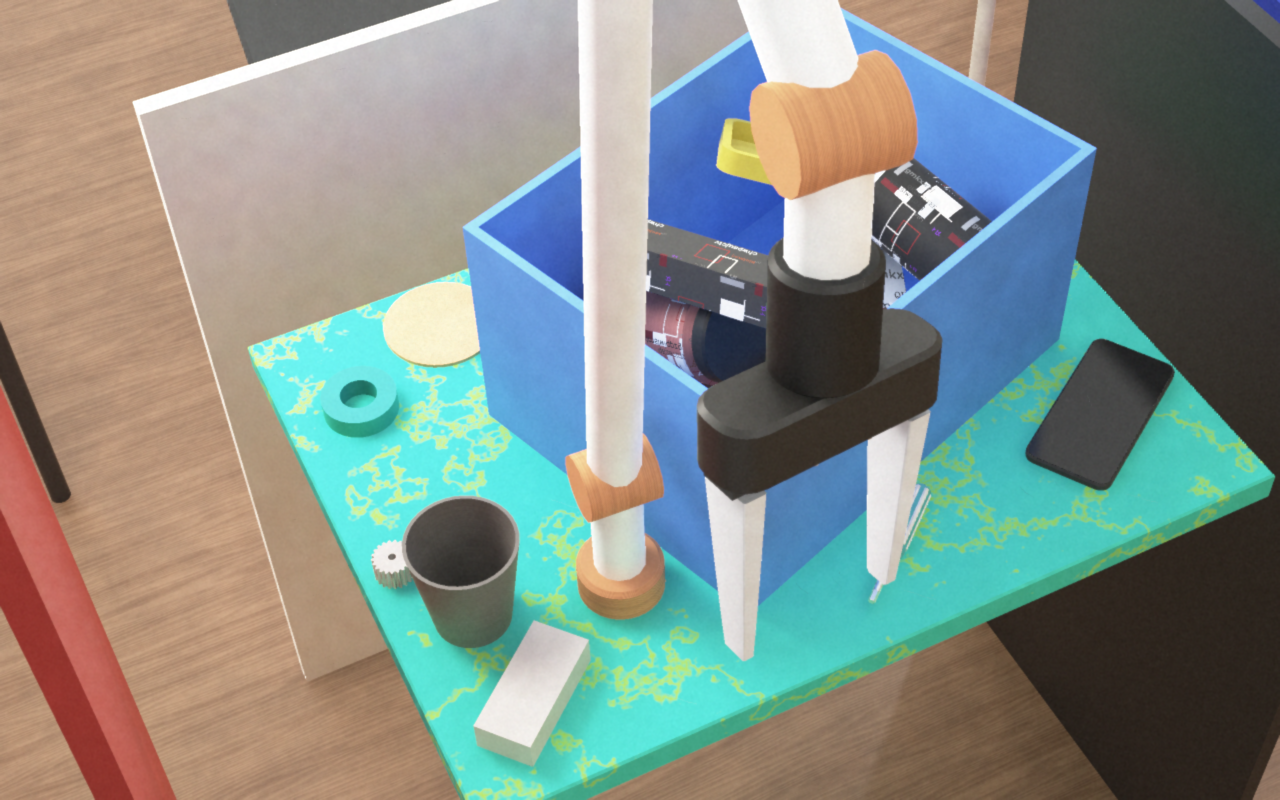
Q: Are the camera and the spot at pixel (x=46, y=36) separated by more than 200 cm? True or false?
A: true
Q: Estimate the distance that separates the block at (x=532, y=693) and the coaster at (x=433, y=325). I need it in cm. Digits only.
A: 41
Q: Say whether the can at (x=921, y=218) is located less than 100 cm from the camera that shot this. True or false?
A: false
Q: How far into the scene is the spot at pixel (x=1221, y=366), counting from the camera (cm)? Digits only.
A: 178
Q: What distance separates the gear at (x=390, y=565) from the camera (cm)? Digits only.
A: 150
